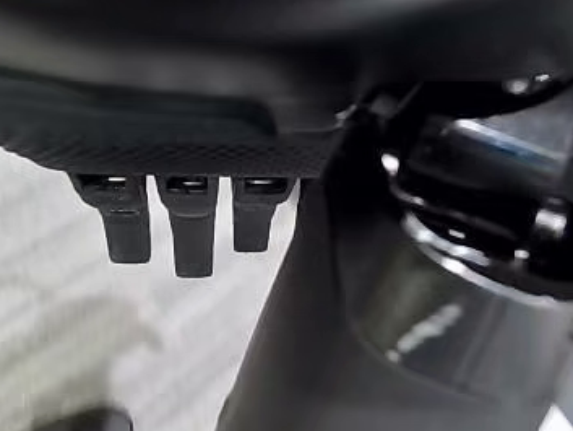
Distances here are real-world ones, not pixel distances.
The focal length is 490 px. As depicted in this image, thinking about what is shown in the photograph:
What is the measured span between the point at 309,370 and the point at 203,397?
1.844 ft

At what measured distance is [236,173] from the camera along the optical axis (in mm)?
88

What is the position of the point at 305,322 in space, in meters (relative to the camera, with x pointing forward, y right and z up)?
(0.084, 0.003, -0.018)

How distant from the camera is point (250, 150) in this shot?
0.080 meters

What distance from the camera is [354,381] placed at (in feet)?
0.262

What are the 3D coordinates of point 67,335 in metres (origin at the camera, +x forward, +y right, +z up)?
(0.550, -0.251, -0.137)

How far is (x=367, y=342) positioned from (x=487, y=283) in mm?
20

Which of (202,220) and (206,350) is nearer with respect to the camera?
(202,220)

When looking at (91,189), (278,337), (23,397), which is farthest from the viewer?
(23,397)

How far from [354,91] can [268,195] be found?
0.208ft

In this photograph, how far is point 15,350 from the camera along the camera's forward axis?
1.732 feet

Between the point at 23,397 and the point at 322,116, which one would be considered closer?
the point at 322,116

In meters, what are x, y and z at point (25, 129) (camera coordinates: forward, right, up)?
(0.072, -0.039, 0.013)

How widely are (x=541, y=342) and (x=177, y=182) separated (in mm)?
78

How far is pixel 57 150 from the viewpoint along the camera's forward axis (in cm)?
7.9

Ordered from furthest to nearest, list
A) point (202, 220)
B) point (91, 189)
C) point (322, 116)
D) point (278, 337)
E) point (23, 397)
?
point (23, 397), point (202, 220), point (91, 189), point (278, 337), point (322, 116)

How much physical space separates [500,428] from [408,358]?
0.071ft

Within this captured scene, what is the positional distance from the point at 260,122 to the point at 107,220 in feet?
0.274

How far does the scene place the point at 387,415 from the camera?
0.081 m

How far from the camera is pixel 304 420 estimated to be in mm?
88

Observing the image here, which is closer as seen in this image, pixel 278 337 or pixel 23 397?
pixel 278 337

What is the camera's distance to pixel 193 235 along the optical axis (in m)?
0.183

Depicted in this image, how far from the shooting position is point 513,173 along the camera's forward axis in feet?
0.246
